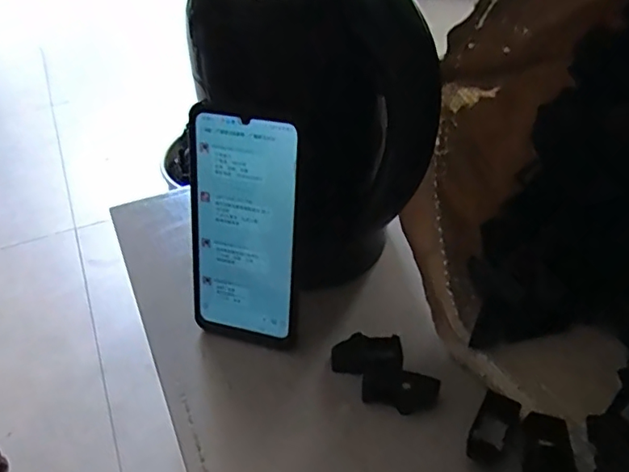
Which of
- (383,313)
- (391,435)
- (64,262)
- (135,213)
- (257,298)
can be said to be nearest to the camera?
(391,435)

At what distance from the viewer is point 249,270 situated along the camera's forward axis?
15.46 inches

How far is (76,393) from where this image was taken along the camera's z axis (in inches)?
43.72

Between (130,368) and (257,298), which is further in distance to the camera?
(130,368)

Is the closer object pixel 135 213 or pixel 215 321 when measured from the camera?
pixel 215 321

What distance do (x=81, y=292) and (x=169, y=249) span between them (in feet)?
2.752

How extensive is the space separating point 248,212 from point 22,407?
3.004ft

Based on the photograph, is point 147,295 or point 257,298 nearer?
point 257,298

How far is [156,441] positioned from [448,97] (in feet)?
2.706

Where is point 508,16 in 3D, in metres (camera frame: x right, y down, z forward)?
(0.128, -0.145, 0.370)

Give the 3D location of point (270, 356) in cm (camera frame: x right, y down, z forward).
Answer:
(-3.2, 8.8, 40.7)

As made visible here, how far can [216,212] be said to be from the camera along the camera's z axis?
38.2 centimetres

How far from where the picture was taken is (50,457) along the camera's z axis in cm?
100.3

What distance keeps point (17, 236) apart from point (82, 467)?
0.751 metres

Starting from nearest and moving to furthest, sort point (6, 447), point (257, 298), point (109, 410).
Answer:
point (257, 298) < point (6, 447) < point (109, 410)

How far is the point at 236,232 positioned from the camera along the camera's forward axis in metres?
0.384

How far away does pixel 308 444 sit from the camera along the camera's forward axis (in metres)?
0.361

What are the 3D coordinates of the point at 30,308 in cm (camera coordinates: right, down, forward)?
(-60.2, 15.3, 118.9)

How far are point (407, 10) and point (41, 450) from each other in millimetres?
1032

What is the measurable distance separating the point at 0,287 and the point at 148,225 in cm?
94.5

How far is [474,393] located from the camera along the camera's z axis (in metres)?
0.374

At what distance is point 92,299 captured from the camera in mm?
1222

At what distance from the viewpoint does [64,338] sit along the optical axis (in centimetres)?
116.3
